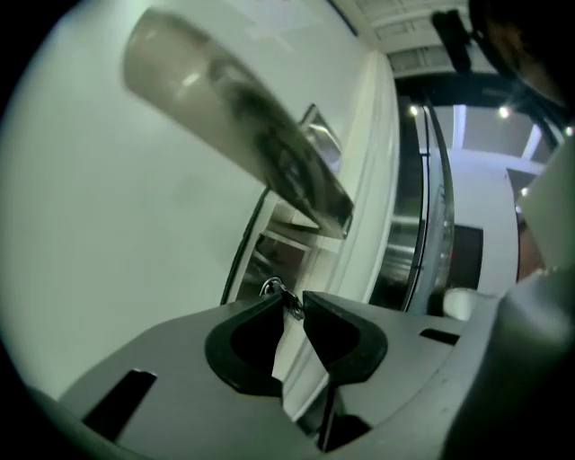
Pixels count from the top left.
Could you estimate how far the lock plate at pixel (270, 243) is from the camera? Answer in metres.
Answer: Maybe 0.102 m.
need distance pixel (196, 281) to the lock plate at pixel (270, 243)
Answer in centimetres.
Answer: Around 6.1 cm.
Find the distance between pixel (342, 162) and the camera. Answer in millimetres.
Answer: The camera is 168 mm from pixel (342, 162).
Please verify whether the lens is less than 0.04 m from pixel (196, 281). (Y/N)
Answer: N
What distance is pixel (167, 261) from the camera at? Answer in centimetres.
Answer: Estimated at 6.7 cm.
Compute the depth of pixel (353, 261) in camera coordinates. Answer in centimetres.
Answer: Around 15.6 cm.
